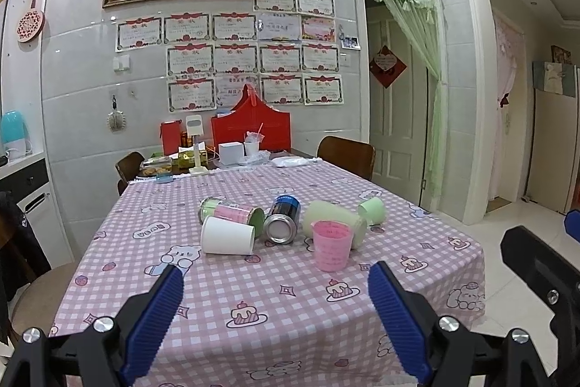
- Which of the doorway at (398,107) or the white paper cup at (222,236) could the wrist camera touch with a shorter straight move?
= the white paper cup
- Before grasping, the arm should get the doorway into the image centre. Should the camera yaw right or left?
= right
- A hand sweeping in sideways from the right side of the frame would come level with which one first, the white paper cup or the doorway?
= the doorway
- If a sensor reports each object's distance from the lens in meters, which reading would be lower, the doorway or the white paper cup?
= the white paper cup
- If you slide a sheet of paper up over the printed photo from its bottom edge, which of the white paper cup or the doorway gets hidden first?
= the white paper cup
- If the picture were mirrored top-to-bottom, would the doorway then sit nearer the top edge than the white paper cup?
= no
